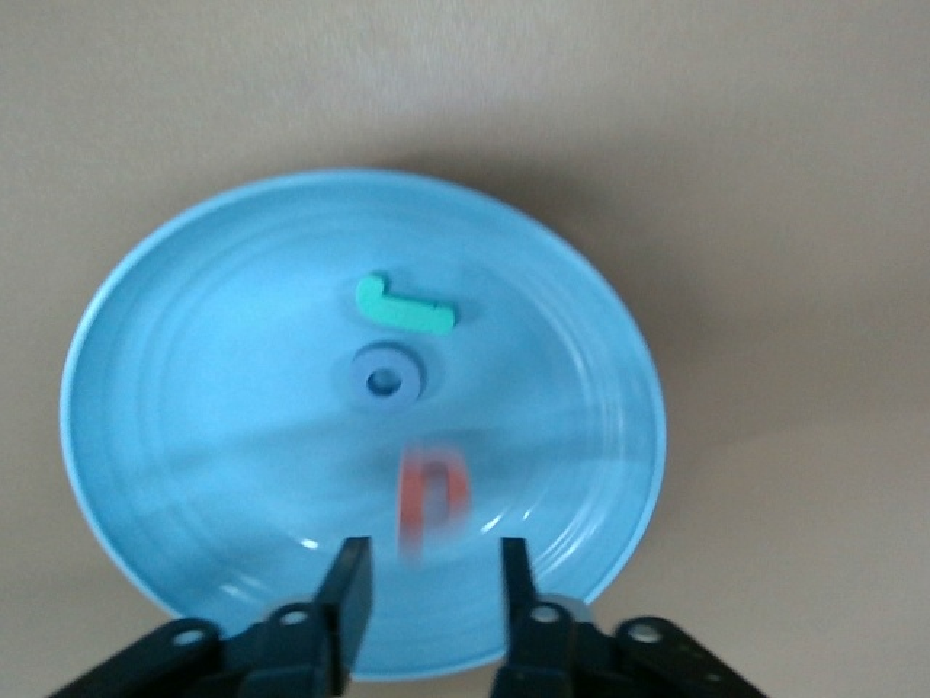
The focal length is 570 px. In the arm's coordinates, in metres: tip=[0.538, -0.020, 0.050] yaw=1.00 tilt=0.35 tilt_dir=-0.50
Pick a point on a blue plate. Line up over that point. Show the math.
Blue plate: at (189, 407)
Where the gripper would land: (437, 465)
Offset right in the image ≈ -0.085 m
Offset up in the image ≈ 0.029 m
Image right, in the arm's axes = (cos(yaw), sin(yaw)) = (cos(1.00), sin(1.00)) = (0.540, 0.841)
Image up, in the arm's axes = (-sin(yaw), cos(yaw)) = (-0.841, 0.540)
Move = offset right · image right + offset up · image up = -0.085 · (0.540, 0.841) + 0.029 · (-0.841, 0.540) = (-0.070, -0.056) m
Target = tip + move = (0.538, -0.020) + (-0.070, -0.056) = (0.468, -0.076) m
Length of the move = √((-0.070)² + (-0.056)²) = 0.090 m
Lined up to begin with (within 0.02 m)? 0.090 ≥ 0.02, so no
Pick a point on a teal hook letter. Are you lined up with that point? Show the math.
Teal hook letter: at (404, 309)
Where the gripper would land: (437, 465)
Offset right in the image ≈ -0.007 m
Offset up in the image ≈ 0.063 m
Image right, in the arm's axes = (cos(yaw), sin(yaw)) = (cos(1.00), sin(1.00)) = (0.540, 0.841)
Image up, in the arm's axes = (-sin(yaw), cos(yaw)) = (-0.841, 0.540)
Move = offset right · image right + offset up · image up = -0.007 · (0.540, 0.841) + 0.063 · (-0.841, 0.540) = (-0.057, 0.028) m
Target = tip + move = (0.538, -0.020) + (-0.057, 0.028) = (0.481, 0.008) m
Length of the move = √((-0.057)² + 0.028²) = 0.064 m
Lined up (within 0.02 m)? 0.064 ≥ 0.02, so no
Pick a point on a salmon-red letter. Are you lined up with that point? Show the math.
Salmon-red letter: at (432, 502)
Where the gripper would land: (437, 465)
Offset right in the image ≈ -0.002 m
Offset up in the image ≈ -0.017 m
Image right, in the arm's axes = (cos(yaw), sin(yaw)) = (cos(1.00), sin(1.00)) = (0.540, 0.841)
Image up, in the arm's axes = (-sin(yaw), cos(yaw)) = (-0.841, 0.540)
Move = offset right · image right + offset up · image up = -0.002 · (0.540, 0.841) + (-0.017) · (-0.841, 0.540) = (0.013, -0.011) m
Target = tip + move = (0.538, -0.020) + (0.013, -0.011) = (0.551, -0.031) m
Length of the move = √(0.013² + (-0.011)²) = 0.017 m
Lined up (within 0.02 m)? 0.017 < 0.02, so yes
